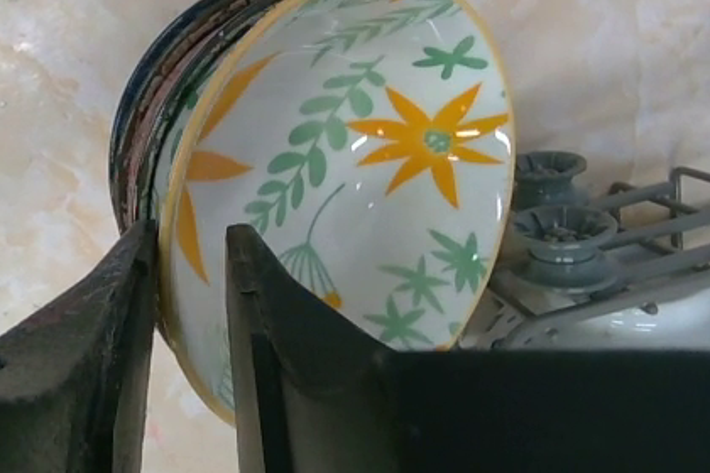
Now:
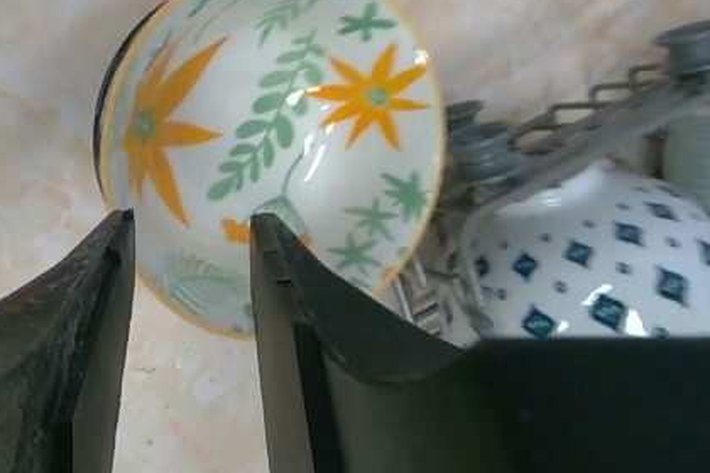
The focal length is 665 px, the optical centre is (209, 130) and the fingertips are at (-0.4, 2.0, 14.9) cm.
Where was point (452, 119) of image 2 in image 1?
[535, 179]
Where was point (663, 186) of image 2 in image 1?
out of view
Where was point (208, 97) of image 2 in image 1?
[242, 121]
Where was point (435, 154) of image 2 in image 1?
[497, 215]
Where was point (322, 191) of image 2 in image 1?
[353, 242]
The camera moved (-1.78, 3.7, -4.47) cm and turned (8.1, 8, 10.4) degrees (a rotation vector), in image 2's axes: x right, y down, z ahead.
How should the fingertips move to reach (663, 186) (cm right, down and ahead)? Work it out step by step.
In image 1: out of view, so can't triangulate
Depth ~ 25.4 cm
Right of the camera ~ 17.6 cm
Down from the camera ~ 2.2 cm
Offset = (right, down, depth) - fingertips = (17.6, 2.2, 25.4) - (-0.4, 2.0, 14.9) = (18.0, 0.2, 10.5) cm
Would the fingertips close on that exact spot? no
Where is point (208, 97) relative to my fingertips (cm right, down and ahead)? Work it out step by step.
In image 1: (242, 121)
Lens distortion: small
With the camera's turn undone = (242, 121) rotated by (-8.1, -8, -10.4) degrees = (156, 218)
Shift in y = 218 - 97 = 121 px
Pixels from centre = 218 - 130 = 88 px
Depth = (focal length * move down - pixels from centre * move ahead) / shift = (665 * 3.7 - 88 * (-4.47)) / 121 = (2460.5 - (-393.36)) / 121 = 2853.86 / 121 = 23.6 cm
Right of the camera = (x - centre x) * depth / focal length = (208 - 209) * 23.6 / 665 = 0.0 cm
Down from the camera = (y - centre y) * depth / focal length = (97 - 130) * 23.6 / 665 = -1.2 cm
Offset = (right, down, depth) - fingertips = (0.0, -1.2, 23.6) - (-0.4, 2.0, 14.9) = (0.4, -3.2, 8.7) cm
Would the fingertips close on that exact spot? no
